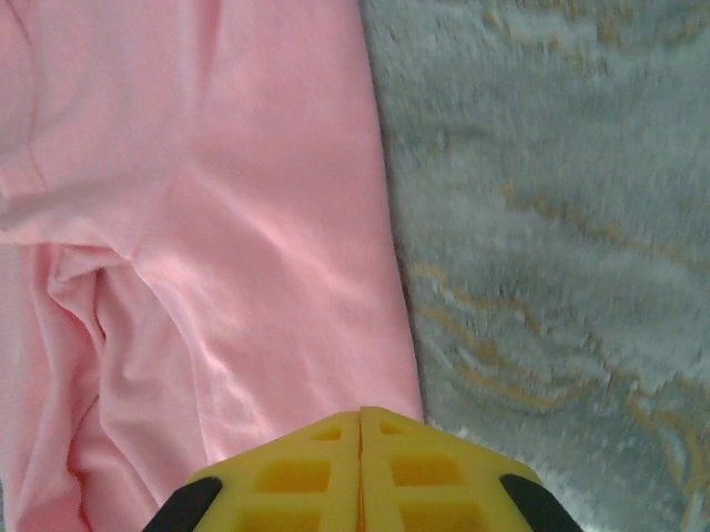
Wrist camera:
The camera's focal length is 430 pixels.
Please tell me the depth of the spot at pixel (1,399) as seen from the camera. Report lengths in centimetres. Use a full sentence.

Looking through the camera, the spot at pixel (1,399) is about 21.0 cm away.

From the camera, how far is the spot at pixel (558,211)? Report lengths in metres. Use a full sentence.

The distance between the lens and the spot at pixel (558,211) is 0.115 m.

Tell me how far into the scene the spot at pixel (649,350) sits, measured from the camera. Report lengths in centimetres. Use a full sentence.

The depth of the spot at pixel (649,350) is 11.0 cm.

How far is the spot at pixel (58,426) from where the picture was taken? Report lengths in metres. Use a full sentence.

The spot at pixel (58,426) appears at a camera distance of 0.181 m.

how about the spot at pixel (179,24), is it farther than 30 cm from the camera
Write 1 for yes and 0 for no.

0

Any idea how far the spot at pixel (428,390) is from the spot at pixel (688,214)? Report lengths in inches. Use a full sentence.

As the crow flies, the spot at pixel (428,390) to the spot at pixel (688,214) is 3.2 in.

